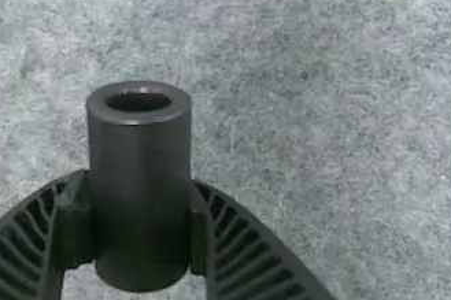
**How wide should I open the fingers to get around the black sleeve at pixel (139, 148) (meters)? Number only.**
0.019

